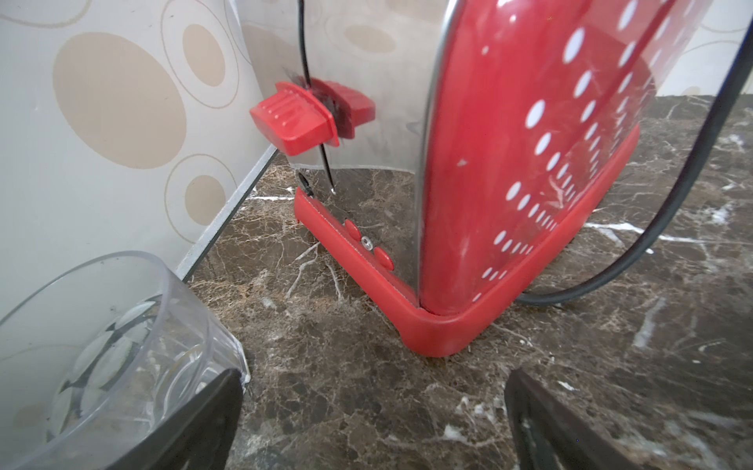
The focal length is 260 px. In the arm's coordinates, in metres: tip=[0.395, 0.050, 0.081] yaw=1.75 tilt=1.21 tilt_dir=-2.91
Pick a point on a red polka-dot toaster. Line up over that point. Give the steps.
Red polka-dot toaster: at (451, 120)
Going straight down, the gripper lands at: (391, 421)
Error right in the image ≈ 0.029 m
Error up in the image ≈ 0.039 m
Image right, in the arm's axes = (cos(yaw), sin(yaw)) = (cos(1.75), sin(1.75)) = (-0.178, 0.984)
Image up, in the arm's axes = (-sin(yaw), cos(yaw)) = (-0.984, -0.178)
Move = error right × image right + error up × image up = 0.029 × (-0.178, 0.984) + 0.039 × (-0.984, -0.178) = (-0.044, 0.022) m
Goal = tip + move = (0.395, 0.050) + (-0.044, 0.022) = (0.351, 0.072) m
Length of the move = √((-0.044)² + 0.022²) = 0.049 m
Lined up to begin with (within 0.02 m)? 0.049 ≥ 0.02, so no
